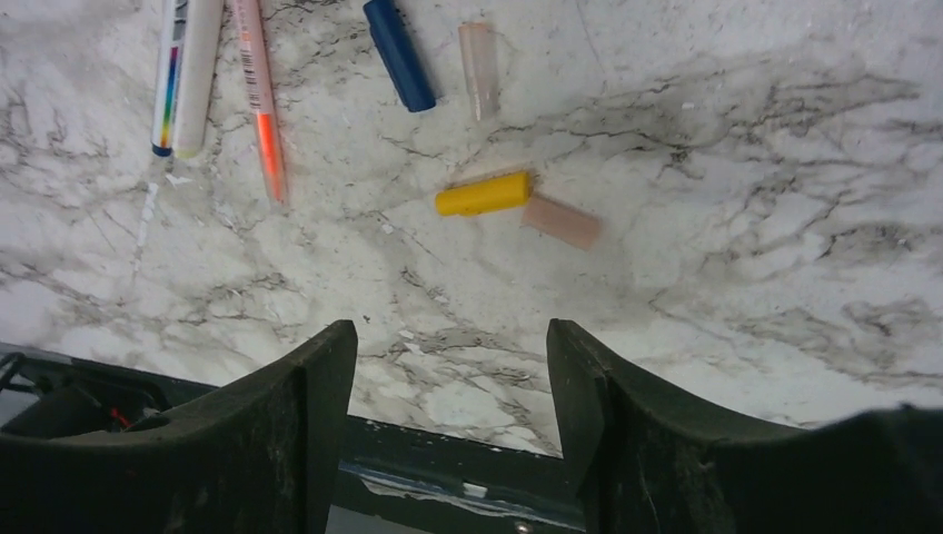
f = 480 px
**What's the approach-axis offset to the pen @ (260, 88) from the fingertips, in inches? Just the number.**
4.5

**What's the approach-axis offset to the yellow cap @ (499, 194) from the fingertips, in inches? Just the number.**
2.7

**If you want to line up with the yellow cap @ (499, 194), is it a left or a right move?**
right

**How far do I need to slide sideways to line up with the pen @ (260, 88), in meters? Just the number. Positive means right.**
-0.085

